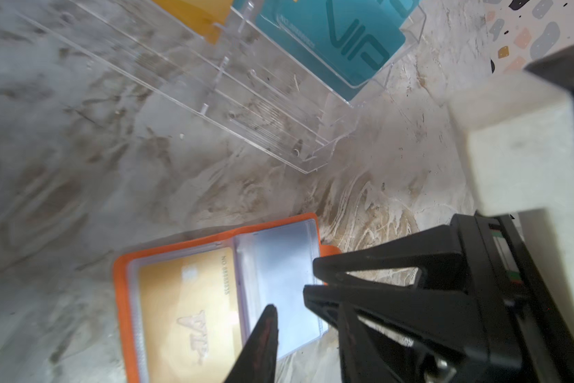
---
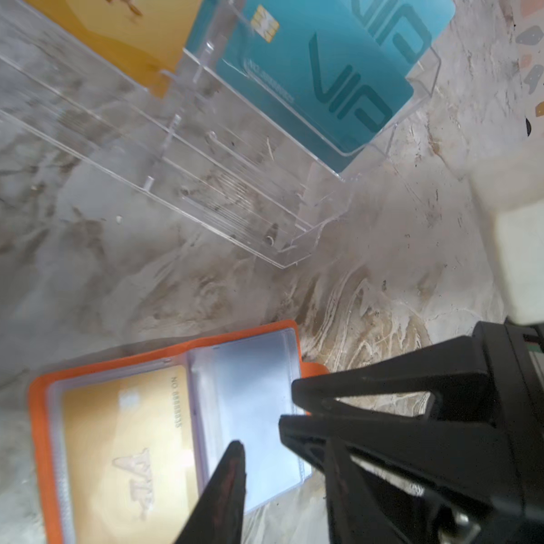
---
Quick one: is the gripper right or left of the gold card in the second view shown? right
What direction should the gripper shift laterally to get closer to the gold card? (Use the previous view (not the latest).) left
